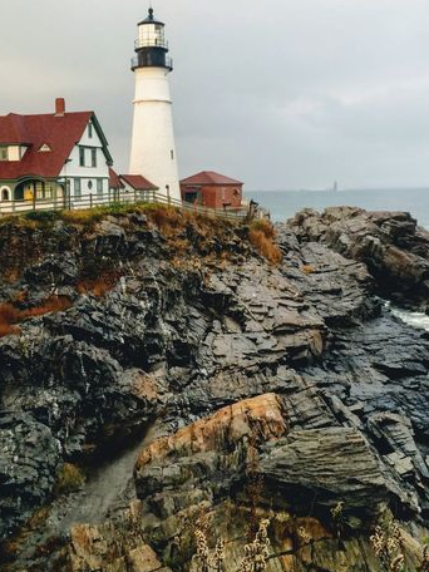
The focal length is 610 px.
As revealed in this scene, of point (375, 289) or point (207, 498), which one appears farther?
point (375, 289)

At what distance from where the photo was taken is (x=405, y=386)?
97.3ft

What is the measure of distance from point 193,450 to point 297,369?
33.6 ft

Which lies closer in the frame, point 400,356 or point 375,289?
point 400,356

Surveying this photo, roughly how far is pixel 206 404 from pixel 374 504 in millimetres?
10762

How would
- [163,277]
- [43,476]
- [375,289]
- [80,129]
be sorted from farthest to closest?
[375,289], [80,129], [163,277], [43,476]

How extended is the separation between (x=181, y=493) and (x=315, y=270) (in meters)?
26.2

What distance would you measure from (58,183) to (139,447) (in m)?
18.8

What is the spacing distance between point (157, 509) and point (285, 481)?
13.4 feet

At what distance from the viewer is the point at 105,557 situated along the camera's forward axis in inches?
617

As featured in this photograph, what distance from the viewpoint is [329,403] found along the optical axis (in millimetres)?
23044

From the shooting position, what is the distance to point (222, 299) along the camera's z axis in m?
31.4

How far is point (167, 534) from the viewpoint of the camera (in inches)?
627

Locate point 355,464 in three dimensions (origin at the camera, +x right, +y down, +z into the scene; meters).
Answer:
(3.61, 4.56, 16.00)

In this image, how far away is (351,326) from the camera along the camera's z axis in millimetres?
36154

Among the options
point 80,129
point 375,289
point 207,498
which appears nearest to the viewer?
point 207,498

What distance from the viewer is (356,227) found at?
5354 cm

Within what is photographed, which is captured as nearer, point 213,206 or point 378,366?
point 378,366

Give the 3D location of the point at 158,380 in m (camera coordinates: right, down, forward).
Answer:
(-2.35, 3.96, 25.82)

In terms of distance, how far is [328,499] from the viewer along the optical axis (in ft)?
50.4

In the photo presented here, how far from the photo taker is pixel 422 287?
48.9 meters

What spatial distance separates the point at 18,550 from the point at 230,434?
285 inches

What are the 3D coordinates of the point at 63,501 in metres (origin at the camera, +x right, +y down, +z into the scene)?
(-4.95, 7.02, 20.29)
